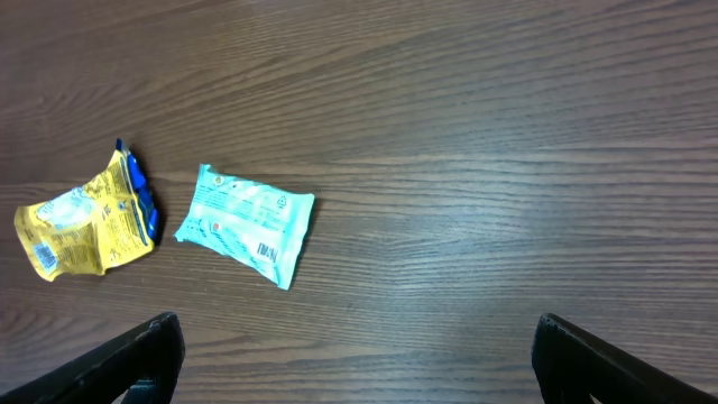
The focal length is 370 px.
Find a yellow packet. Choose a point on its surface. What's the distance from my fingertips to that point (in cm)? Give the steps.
Where the fingertips would meet: at (354, 334), depth ≈ 9.5 cm
Yellow packet: at (85, 231), depth ≈ 40.3 cm
Ahead = object depth - fingertip depth = 40.3 - 9.5 = 30.8 cm
Right of the fingertips ≈ -30.1 cm
Down from the fingertips ≈ 0.0 cm
Straight-line distance = sqrt(ahead^2 + right^2 + down^2) = sqrt(30.8^2 + (-30.1)^2 + 0.0^2) = 43.1 cm
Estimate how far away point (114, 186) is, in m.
0.39
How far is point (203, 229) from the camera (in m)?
0.34
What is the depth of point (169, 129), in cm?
41.6
